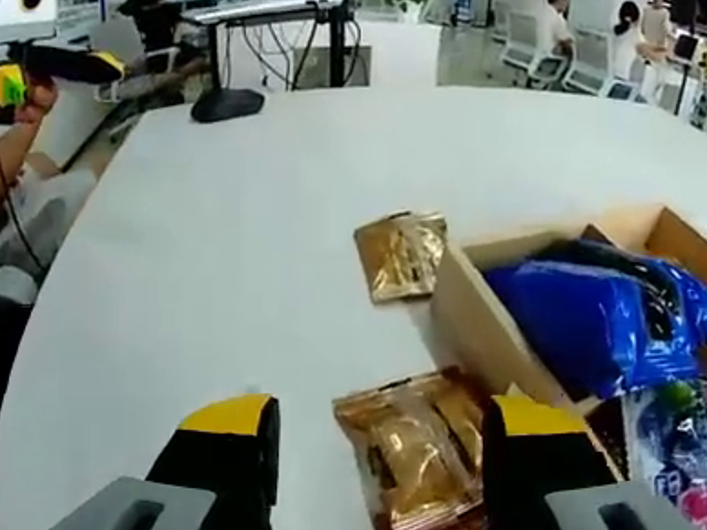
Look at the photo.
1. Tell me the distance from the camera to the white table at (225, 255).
~24.3 cm
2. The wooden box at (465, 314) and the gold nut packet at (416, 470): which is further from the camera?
the wooden box
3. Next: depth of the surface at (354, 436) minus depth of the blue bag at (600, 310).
~4.9 cm
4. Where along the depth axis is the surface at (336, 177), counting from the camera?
~32.8 cm
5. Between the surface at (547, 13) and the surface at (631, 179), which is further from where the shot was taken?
the surface at (547, 13)
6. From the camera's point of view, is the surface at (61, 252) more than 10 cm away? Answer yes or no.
yes
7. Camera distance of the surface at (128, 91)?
~203.5 cm
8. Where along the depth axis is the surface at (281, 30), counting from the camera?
~138.8 cm
